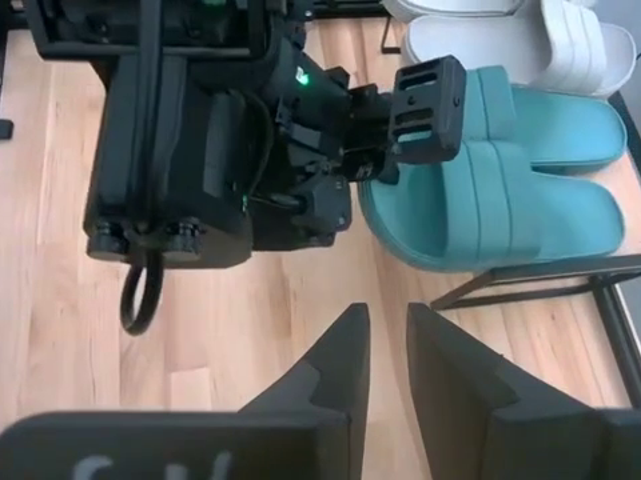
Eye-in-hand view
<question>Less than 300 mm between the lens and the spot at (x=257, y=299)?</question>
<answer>no</answer>
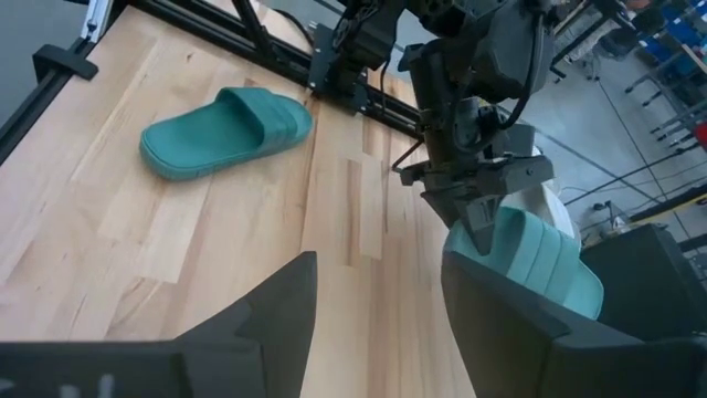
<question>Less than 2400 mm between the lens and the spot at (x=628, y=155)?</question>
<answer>no</answer>
